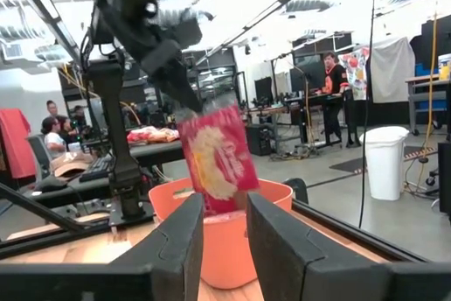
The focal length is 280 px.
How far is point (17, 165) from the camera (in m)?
3.514
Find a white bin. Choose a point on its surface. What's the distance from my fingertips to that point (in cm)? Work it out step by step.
Where the fingertips would meet: at (228, 202), depth ≈ 10.9 cm
White bin: at (386, 136), depth ≈ 239.5 cm
Forward = object depth − fingertip depth = 239.5 − 10.9 = 228.6 cm
Right of the fingertips ≈ 157.9 cm
Down from the fingertips ≈ -17.1 cm
Distance = √(forward² + right² + down²) = √(228.6² + 157.9² + (-17.1)²) = 278.4 cm
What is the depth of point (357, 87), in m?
4.801
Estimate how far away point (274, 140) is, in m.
4.614
